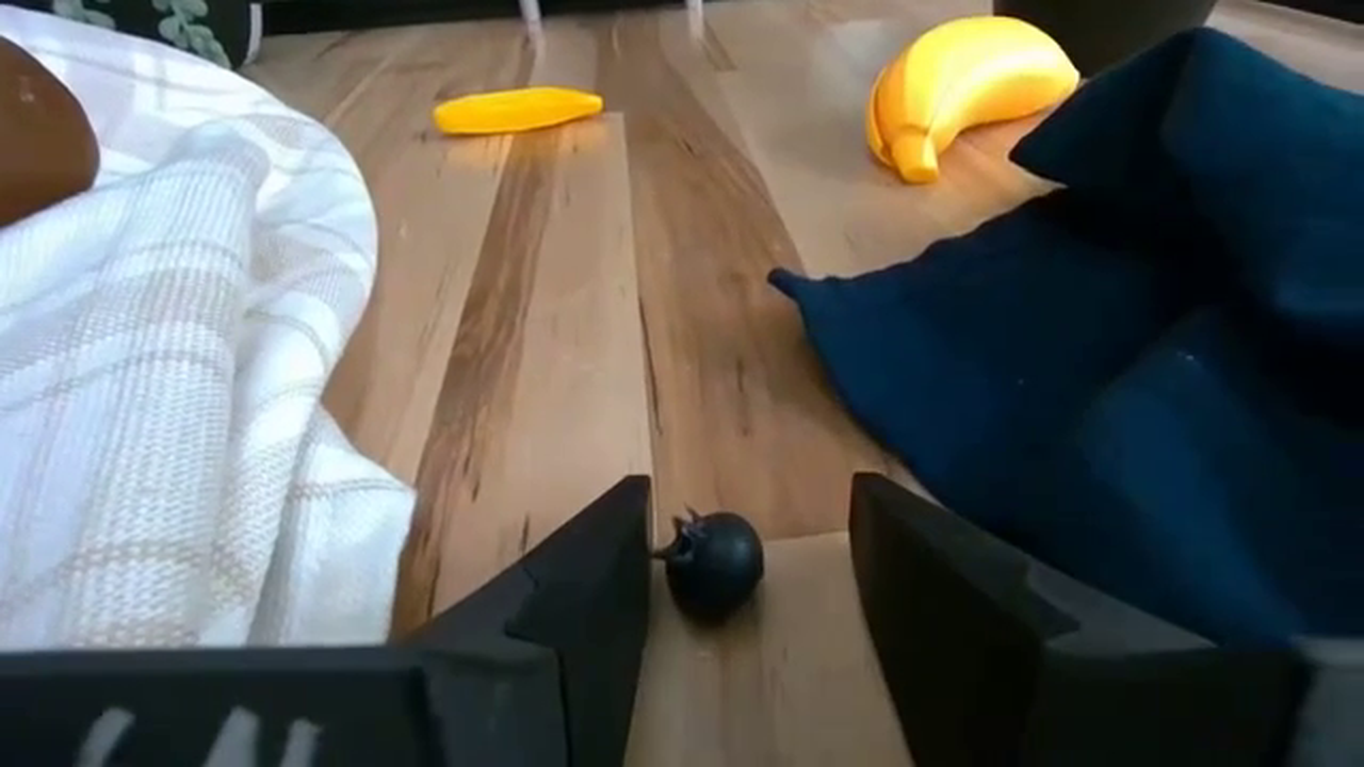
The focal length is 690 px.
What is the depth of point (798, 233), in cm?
19.3
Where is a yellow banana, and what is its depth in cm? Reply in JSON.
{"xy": [964, 79], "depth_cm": 22.4}
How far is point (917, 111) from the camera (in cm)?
21.4
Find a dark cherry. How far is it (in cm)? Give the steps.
Position in the image: (715, 563)
Endpoints: (673, 525), (747, 599)
Size in pixels = sqrt((747 - 673)^2 + (599 - 525)^2) = 105 px
Actual size: about 1.6 cm
Depth = focal length * actual size / size in pixels = 690 * 1.6 / 105 = 10.5 cm
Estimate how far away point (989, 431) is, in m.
0.124
